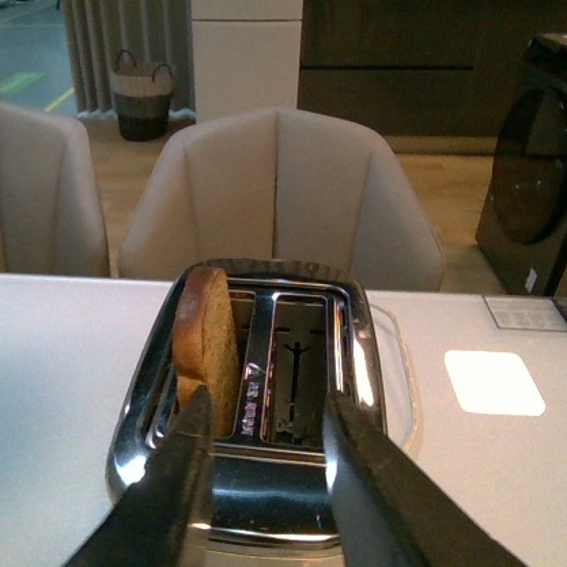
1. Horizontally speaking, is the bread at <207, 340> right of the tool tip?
no
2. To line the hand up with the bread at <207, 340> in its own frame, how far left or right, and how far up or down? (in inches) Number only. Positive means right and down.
(-0.7, 4.8)
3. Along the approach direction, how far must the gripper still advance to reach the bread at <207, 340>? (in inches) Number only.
7.4
